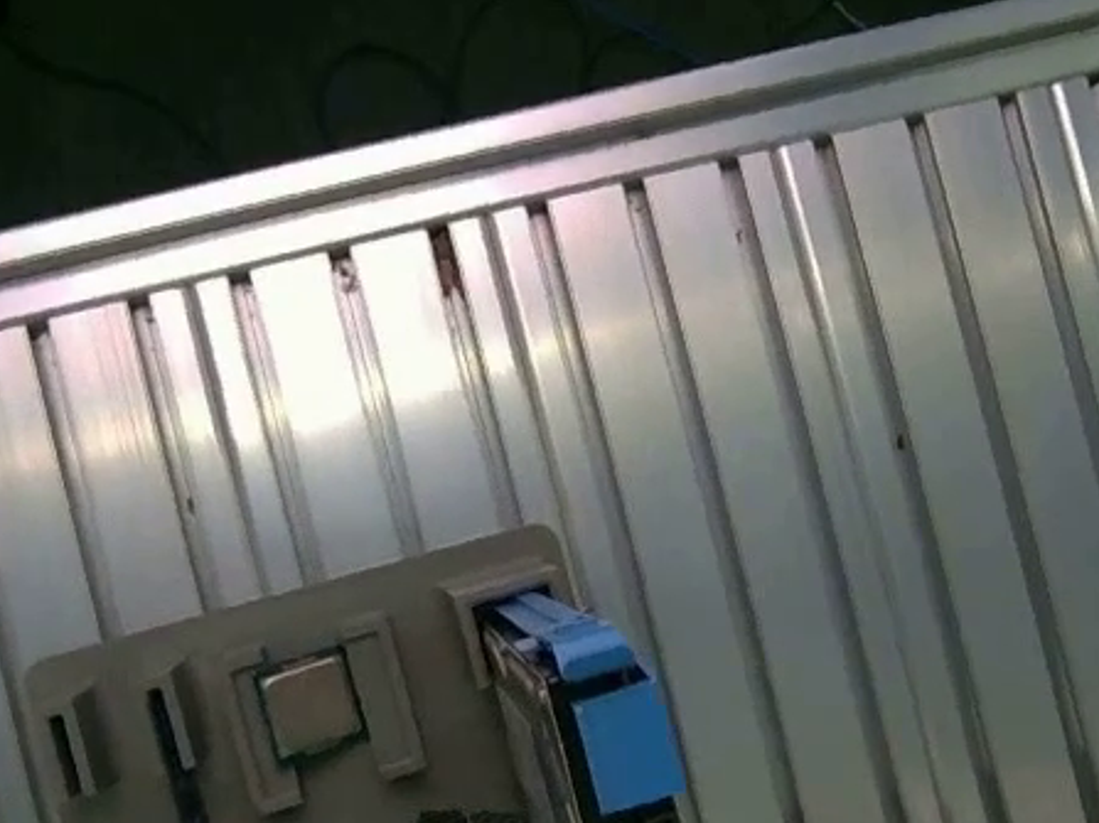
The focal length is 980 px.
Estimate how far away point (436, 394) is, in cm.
38.2
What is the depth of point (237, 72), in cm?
121.4
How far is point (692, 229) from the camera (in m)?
0.388
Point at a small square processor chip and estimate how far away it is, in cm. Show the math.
Pixel: (306, 708)
Edge pixels: (297, 663), (323, 752)
Apparent size = sqrt((323 - 297)^2 + (752 - 663)^2) = 93 px
Physical size: about 3.4 cm
Distance from the camera = focal length * physical size / apparent size = 980 * 3.4 / 93 = 35.8 cm
